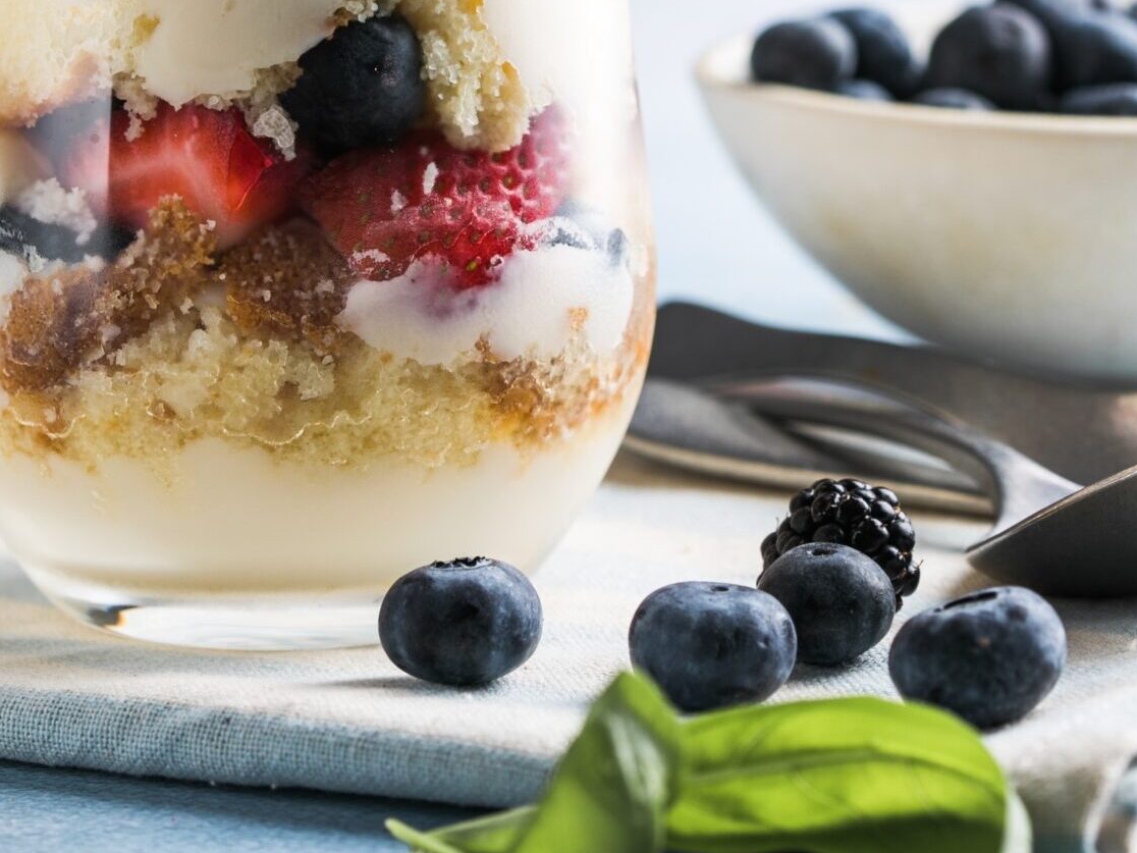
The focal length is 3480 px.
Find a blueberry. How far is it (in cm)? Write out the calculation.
Position in the image: (982, 654)
Edges: (888, 671), (1067, 641)
Size in pixels = sqrt((1067 - 888)^2 + (671 - 641)^2) = 181 px
True size: about 1.8 cm
Depth = focal length * true size / size in pixels = 3480 * 1.8 / 181 = 34.6 cm
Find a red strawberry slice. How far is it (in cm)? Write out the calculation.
Position in the image: (439, 201)
Edges: (315, 218), (564, 180)
Size in pixels = sqrt((564 - 315)^2 + (218 - 180)^2) = 252 px
True size: about 2.7 cm
Depth = focal length * true size / size in pixels = 3480 * 2.7 / 252 = 37.3 cm
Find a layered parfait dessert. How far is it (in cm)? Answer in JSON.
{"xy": [283, 60], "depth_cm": 35.9}
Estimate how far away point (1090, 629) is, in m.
0.38
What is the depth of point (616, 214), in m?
0.39
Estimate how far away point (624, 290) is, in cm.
38.6
